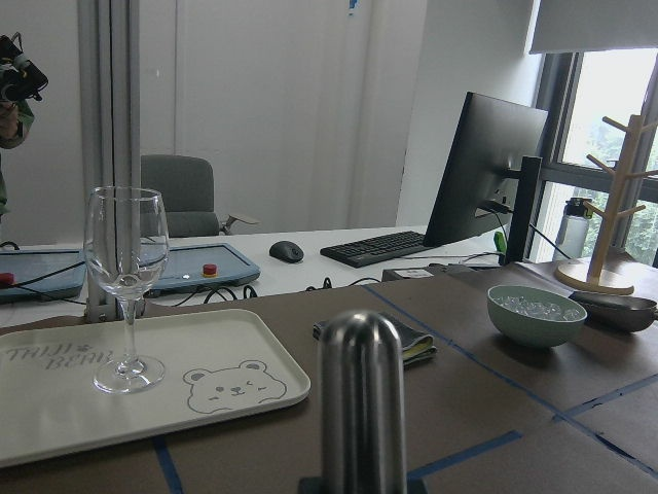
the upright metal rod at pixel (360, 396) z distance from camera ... 10.9cm
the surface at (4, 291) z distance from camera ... 85.9cm
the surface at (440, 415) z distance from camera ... 49.7cm
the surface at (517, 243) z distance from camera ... 113.6cm
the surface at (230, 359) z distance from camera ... 55.7cm
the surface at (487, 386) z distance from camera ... 56.3cm
